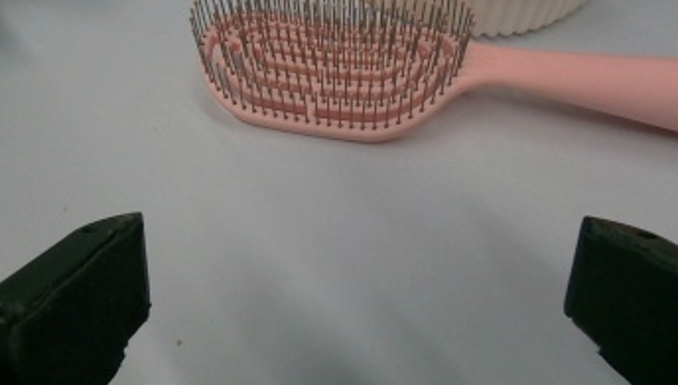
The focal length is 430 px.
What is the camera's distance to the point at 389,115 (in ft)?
0.57

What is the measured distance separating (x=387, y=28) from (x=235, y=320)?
145 mm

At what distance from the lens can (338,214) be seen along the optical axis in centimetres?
16.3

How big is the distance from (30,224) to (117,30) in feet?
0.41

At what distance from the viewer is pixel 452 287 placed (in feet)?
0.48

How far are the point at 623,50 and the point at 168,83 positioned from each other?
0.718ft

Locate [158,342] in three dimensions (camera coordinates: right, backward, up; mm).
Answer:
(-60, -139, -50)

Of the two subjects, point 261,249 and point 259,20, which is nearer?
point 261,249

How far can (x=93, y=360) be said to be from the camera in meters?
0.07

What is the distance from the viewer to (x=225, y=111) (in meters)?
0.20

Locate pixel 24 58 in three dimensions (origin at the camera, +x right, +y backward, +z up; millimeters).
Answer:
(-177, -229, 76)

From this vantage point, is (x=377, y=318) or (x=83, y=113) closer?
(x=377, y=318)

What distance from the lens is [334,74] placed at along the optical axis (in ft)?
0.61

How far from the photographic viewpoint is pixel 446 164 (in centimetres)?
17.4

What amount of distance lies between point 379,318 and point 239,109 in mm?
106

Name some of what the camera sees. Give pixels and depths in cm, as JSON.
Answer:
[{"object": "brush", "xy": [339, 62], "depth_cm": 19.2}]

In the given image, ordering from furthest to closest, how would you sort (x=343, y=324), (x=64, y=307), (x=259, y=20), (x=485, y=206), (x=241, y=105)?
(x=259, y=20), (x=241, y=105), (x=485, y=206), (x=343, y=324), (x=64, y=307)

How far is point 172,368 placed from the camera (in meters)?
0.13
